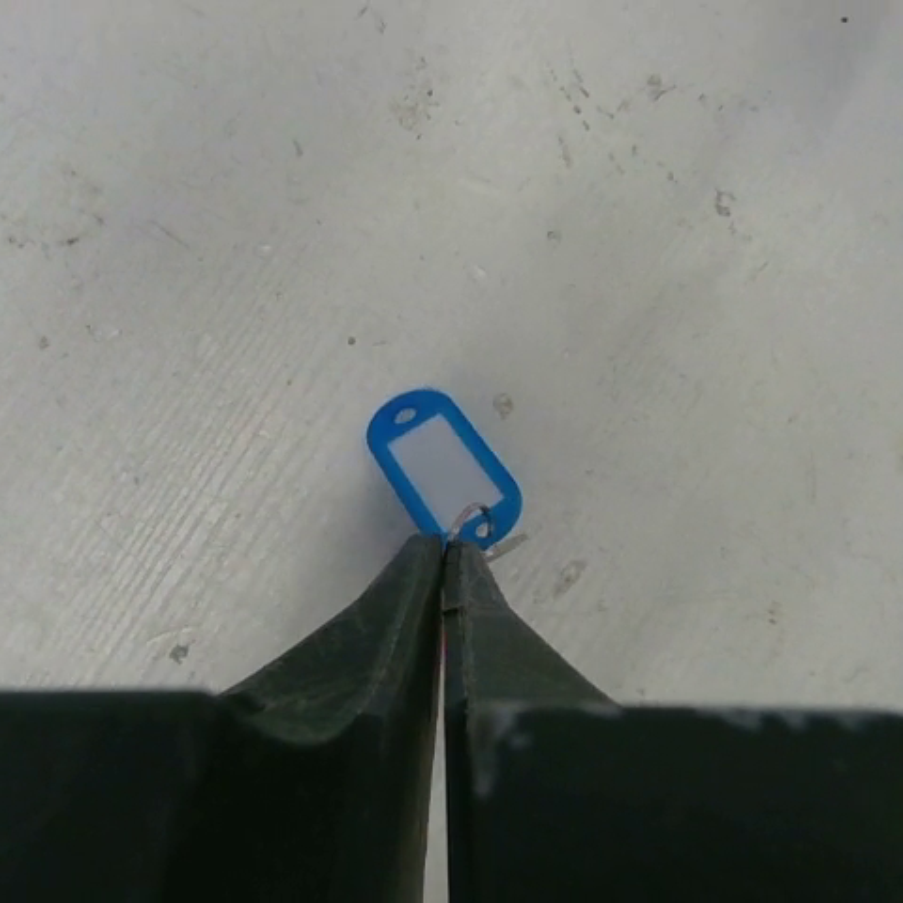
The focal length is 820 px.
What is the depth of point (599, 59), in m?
0.205
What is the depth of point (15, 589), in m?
0.180
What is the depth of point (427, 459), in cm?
19.1
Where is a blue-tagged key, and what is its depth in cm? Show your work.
Pixel: (452, 484)
Edge pixels: (389, 401), (495, 542)
Apparent size = sqrt((495 - 389)^2 + (542 - 401)^2) = 176 px
Actual size: about 4.2 cm
Distance from the camera = focal length * actual size / apparent size = 820 * 4.2 / 176 = 19.6 cm
